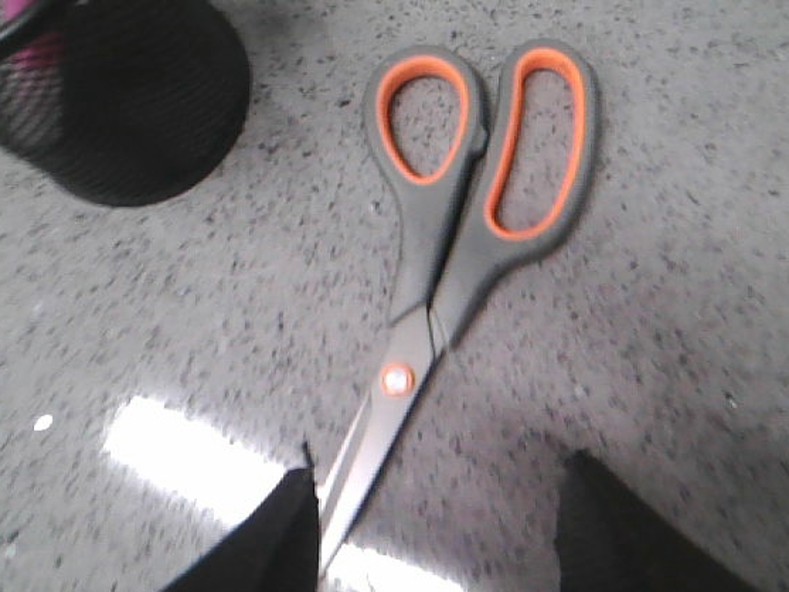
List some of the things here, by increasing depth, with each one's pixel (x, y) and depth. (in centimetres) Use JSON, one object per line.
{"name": "pink object", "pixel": [44, 51], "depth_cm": 16.5}
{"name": "gray and orange scissors", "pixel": [455, 248], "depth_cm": 21.2}

